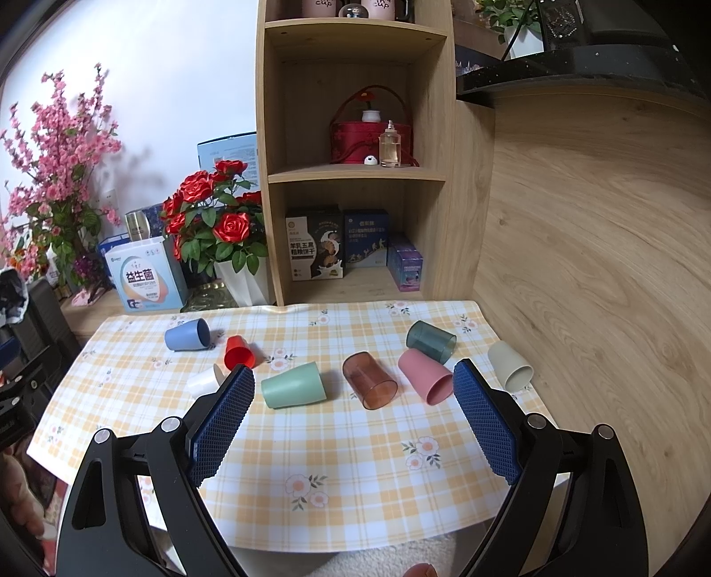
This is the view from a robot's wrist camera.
Q1. To get to the blue cup located at (191, 335), must the pink cup located at (430, 379) move right or left in the picture?
A1. left

Q2. Moving the beige cup located at (514, 371) toward the white cup located at (203, 383): is that a move to the left or to the right in this view?
A2. left

Q3. Is the measured width of the pink cup located at (430, 379) below 3 centimeters? (Y/N)
A3. N

Q4. Taking the red cup located at (238, 353) as the reference point, is the beige cup located at (514, 371) to the right or to the left in the picture?
A4. right

